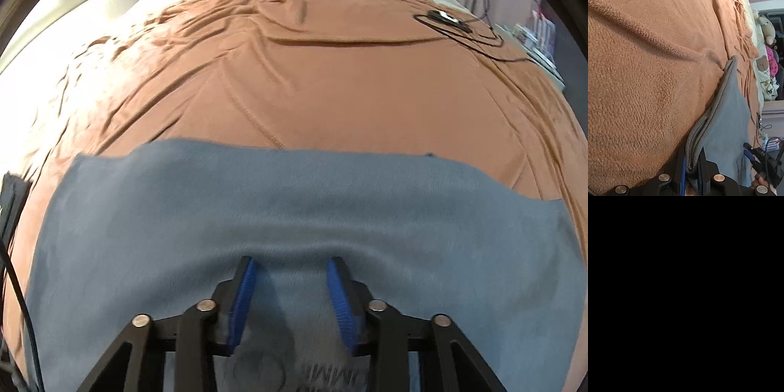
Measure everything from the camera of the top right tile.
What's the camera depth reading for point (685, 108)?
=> Around 13.4cm.
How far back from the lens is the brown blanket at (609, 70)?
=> Its depth is about 6.8cm.
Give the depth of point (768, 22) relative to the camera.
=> 128.1cm from the camera.
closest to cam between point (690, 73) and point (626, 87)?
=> point (626, 87)
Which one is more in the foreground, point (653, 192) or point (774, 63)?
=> It's point (653, 192).
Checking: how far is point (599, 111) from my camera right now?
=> I'd estimate 6.2cm.
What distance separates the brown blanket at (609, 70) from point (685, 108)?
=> About 8.2cm apart.
